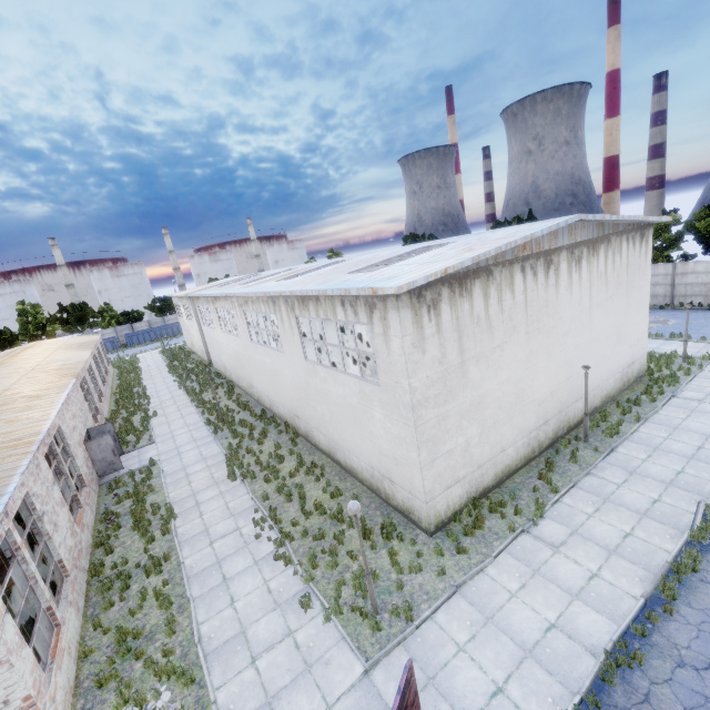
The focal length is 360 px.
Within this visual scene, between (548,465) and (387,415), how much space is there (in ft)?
22.7

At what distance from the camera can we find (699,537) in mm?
9539

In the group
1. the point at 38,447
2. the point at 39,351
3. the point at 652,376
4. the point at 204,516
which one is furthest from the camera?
the point at 39,351

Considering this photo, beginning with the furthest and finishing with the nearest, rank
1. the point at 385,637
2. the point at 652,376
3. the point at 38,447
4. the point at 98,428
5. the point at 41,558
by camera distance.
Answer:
the point at 98,428, the point at 652,376, the point at 38,447, the point at 41,558, the point at 385,637

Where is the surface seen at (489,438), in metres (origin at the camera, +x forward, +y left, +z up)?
(12.40, -4.71, -2.93)

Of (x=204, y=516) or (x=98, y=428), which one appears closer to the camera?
(x=204, y=516)

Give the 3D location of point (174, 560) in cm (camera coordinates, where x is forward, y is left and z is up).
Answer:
(1238, 629, -718)

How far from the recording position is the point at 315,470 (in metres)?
16.2

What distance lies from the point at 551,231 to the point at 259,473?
15.9 m

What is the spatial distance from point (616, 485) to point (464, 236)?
11163mm

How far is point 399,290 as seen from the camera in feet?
28.1

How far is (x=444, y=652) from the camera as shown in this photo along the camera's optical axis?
816 centimetres

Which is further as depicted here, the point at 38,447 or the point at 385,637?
the point at 38,447

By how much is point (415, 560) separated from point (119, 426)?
24162mm

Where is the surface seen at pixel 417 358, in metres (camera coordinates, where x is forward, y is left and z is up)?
(10.02, -1.77, -0.11)

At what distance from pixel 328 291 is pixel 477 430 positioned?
680 cm

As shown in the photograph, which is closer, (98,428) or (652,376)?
(652,376)

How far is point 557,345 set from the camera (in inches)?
551

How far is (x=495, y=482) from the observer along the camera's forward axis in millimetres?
12945

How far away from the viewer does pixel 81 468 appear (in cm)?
1631

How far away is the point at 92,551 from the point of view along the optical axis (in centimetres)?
1357

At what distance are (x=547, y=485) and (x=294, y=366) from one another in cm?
1156

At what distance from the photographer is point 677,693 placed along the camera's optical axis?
6.79 m
